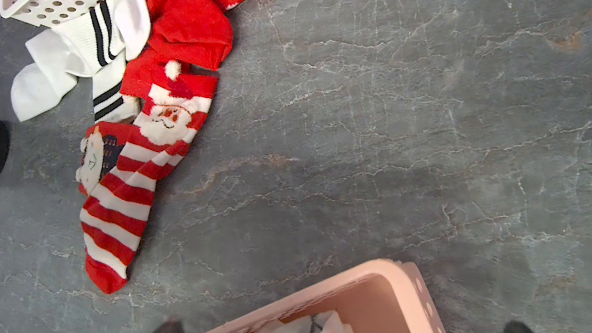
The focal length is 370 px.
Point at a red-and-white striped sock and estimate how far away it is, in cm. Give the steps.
Pixel: (114, 213)
Endpoints: (99, 288), (177, 65)
Span in the image = √((177 - 99)² + (288 - 65)²) = 236 px
Real span ≈ 22.8 cm
Depth = focal length × real span / span in the image = 370 × 22.8 / 236 = 35.7 cm
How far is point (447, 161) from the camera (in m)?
0.271
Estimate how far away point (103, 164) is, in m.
0.387
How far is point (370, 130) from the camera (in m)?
0.299
